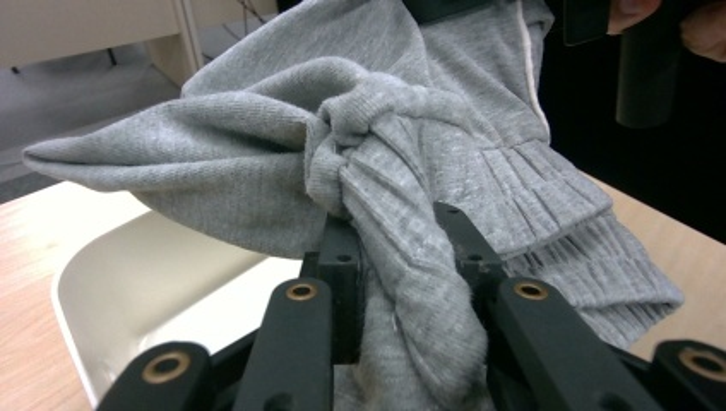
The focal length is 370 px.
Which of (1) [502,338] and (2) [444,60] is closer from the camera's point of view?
(1) [502,338]

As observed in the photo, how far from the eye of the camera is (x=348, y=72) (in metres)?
0.105

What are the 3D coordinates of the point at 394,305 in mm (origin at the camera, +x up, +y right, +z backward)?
(-22, 7, -81)

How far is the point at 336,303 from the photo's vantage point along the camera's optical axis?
79 millimetres

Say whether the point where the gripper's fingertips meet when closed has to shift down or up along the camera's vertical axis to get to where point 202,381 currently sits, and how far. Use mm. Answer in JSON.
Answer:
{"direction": "down", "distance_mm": 19}

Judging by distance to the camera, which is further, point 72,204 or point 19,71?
point 19,71

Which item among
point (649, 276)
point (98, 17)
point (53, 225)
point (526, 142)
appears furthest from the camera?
point (98, 17)

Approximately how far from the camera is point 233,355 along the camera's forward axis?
0.222 feet

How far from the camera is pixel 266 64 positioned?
0.514ft

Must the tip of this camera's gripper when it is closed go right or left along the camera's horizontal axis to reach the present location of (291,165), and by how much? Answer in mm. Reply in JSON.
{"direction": "left", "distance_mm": 31}

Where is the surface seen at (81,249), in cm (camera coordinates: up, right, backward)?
(-2.6, -16.7, -21.8)

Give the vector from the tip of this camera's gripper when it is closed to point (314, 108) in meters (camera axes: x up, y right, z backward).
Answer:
(0.040, -0.026, -0.010)

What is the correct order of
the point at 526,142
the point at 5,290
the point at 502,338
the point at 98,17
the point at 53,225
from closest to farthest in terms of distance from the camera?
the point at 502,338 → the point at 526,142 → the point at 5,290 → the point at 53,225 → the point at 98,17

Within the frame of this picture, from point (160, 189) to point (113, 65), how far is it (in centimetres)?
250.6

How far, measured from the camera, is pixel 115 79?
197.8 cm

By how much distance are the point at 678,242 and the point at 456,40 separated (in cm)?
39.3

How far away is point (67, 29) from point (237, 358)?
1.775 metres

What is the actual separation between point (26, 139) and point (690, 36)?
212.0 centimetres

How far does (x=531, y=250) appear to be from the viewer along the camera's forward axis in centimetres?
11.6

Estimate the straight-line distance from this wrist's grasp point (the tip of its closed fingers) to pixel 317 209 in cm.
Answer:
2.7

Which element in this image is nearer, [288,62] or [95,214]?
[288,62]

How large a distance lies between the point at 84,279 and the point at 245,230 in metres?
0.164

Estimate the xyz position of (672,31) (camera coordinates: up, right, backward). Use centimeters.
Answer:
(8.3, 14.6, -17.5)

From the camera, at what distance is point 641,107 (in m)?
0.200

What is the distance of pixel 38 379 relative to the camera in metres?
0.253

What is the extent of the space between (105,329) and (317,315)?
23.7 cm

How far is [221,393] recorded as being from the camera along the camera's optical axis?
0.064 meters
